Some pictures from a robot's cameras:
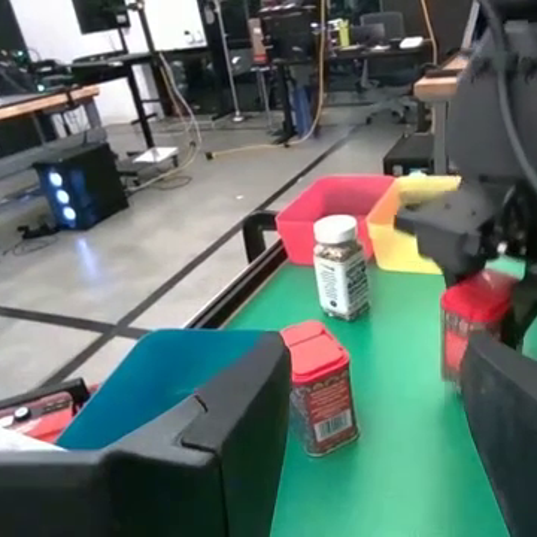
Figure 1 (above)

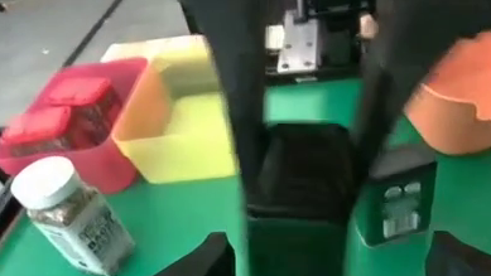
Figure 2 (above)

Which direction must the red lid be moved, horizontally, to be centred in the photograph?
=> Right
